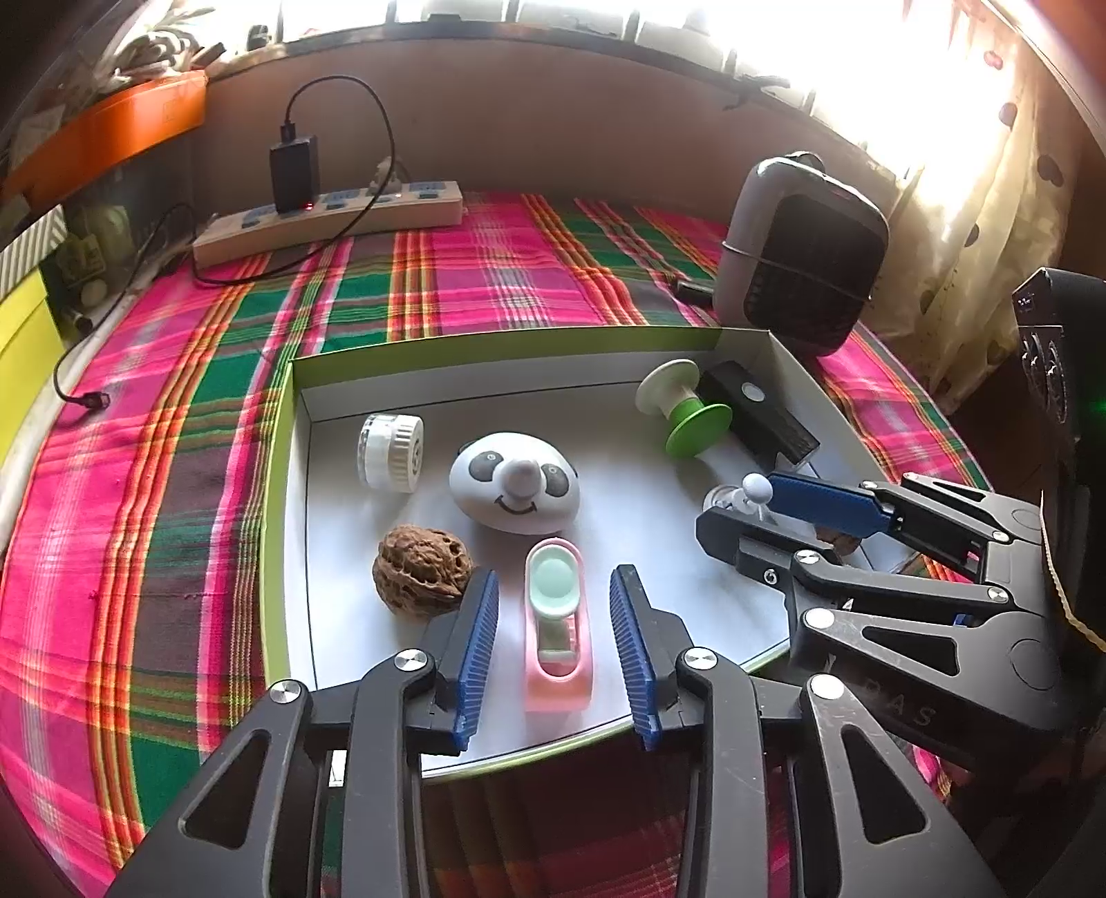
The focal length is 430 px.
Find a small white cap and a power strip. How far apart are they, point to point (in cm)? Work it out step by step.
Small white cap: pixel (389, 447), depth ~ 13.2 cm
Power strip: pixel (424, 204), depth ~ 29.3 cm
Gap across the image ~ 22.0 cm
Depth gap = 29.3 - 13.2 = 16.1 cm
Distance = sqrt(gap across the image**2 + depth gap**2) = sqrt(22.0**2 + 16.1**2) = 27.3 cm
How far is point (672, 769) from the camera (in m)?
0.105
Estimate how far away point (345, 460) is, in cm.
15.4
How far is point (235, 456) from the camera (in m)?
0.147
